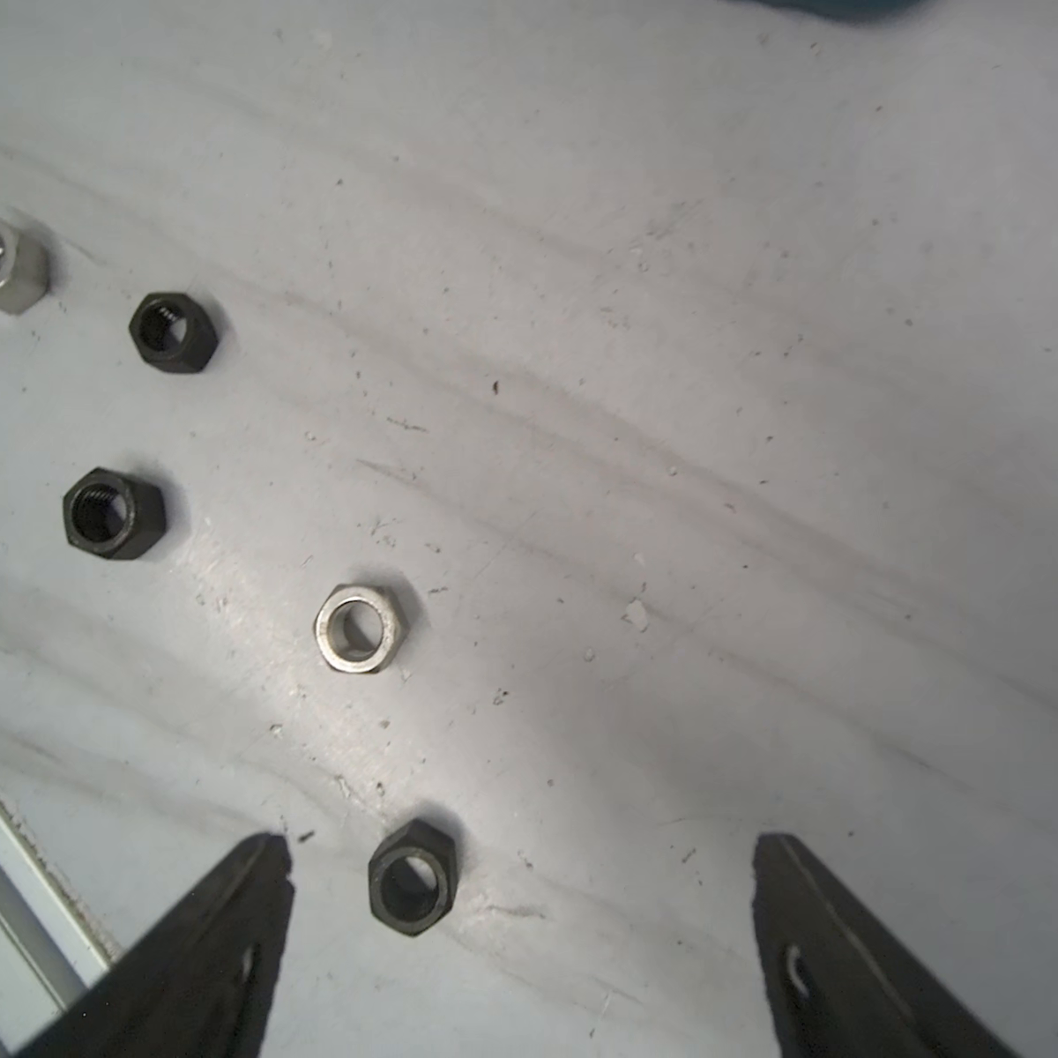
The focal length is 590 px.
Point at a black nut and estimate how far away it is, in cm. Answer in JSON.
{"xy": [413, 875], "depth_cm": 16.9}
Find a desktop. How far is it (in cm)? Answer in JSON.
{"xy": [797, 460], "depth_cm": 18.0}
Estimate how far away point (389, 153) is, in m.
0.192
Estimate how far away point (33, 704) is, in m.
0.183
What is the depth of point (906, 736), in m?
0.172
